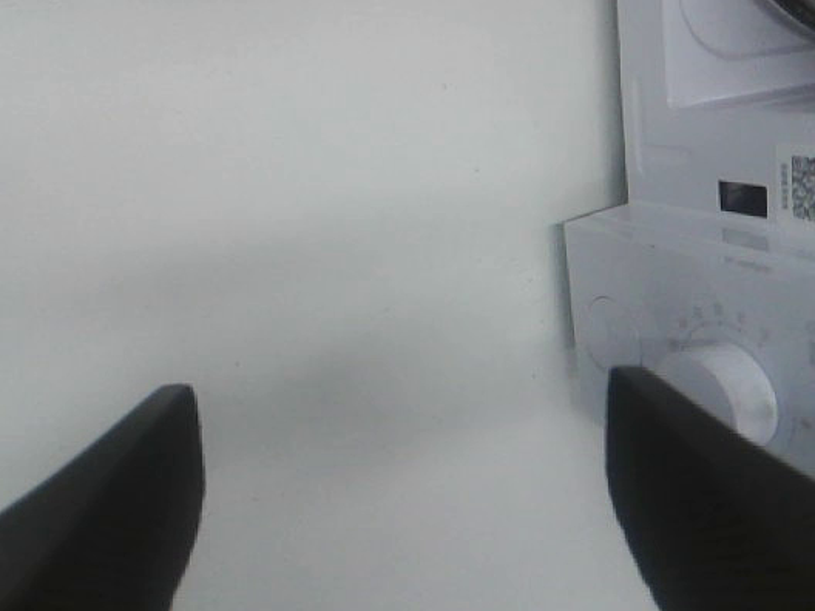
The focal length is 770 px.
### How far should the end effector advance along its axis to be level with the white dial (mm)? Return JSON.
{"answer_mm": 108}

### How much do the fingers need to go left or right to get in line with the white dial (mm)? Return JSON. Use signs: + is right.
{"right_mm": 104}

